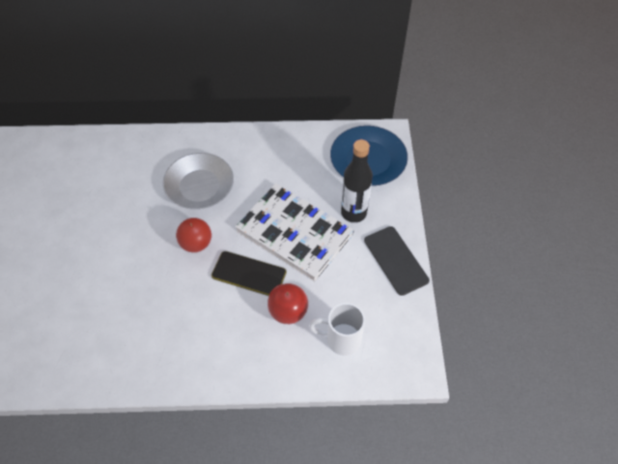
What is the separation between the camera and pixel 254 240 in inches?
57.67

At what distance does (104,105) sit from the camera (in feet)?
6.261

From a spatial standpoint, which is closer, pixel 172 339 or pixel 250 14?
pixel 172 339

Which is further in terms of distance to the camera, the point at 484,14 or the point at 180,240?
the point at 484,14

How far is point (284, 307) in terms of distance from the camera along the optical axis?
1314mm

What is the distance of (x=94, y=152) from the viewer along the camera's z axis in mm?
1609

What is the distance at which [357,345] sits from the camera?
1.317m

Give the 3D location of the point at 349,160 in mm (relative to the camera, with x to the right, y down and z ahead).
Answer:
(95, -168, 1595)

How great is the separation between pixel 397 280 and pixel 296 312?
238mm

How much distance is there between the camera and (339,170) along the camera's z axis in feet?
5.136

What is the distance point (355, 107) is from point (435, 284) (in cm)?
74.3

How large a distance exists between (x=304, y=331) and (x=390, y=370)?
188mm

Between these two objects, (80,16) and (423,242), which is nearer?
(423,242)

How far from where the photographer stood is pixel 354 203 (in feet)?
4.730

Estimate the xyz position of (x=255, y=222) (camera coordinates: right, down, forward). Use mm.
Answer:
(-117, -20, 1477)

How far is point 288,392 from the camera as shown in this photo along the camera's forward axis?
1.293 metres

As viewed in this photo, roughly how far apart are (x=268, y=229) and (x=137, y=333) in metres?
0.351
